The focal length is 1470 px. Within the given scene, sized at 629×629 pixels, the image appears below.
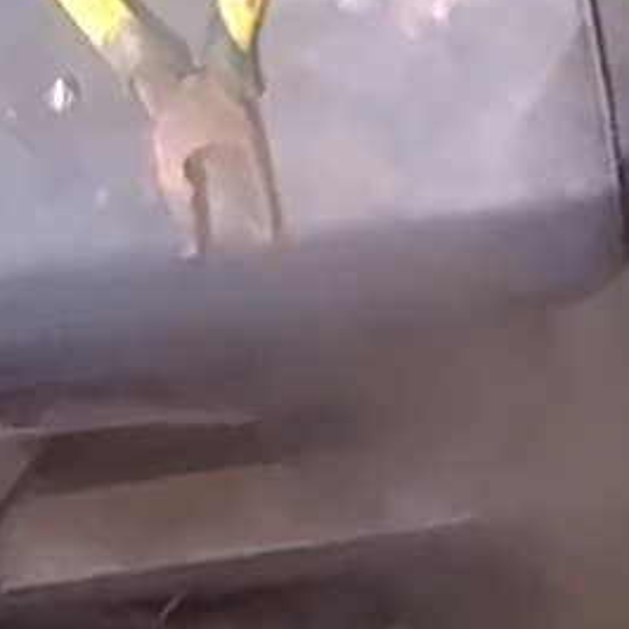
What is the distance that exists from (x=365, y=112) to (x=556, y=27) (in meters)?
0.077

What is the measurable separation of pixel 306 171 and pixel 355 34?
5.7 centimetres

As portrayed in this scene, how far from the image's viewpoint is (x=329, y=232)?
0.491m

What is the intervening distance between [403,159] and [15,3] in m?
0.148

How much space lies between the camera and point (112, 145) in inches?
19.48

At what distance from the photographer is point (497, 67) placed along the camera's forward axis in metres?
0.516

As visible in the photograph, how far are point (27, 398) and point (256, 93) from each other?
0.133 metres

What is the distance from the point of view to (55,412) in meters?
0.522

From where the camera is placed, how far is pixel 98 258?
0.483 m

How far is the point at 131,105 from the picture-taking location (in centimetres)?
49.9

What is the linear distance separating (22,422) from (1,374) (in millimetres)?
23

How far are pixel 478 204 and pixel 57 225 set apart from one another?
0.465 feet

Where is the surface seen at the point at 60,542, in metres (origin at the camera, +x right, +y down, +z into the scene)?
(-0.114, 0.102, 0.660)

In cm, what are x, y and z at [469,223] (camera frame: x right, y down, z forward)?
(5.2, -3.1, 50.0)

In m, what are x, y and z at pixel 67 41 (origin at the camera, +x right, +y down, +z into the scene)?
(-0.086, -0.096, 0.507)

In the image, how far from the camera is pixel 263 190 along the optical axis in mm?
486

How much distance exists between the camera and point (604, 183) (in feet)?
1.665

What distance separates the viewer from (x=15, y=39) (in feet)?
1.664
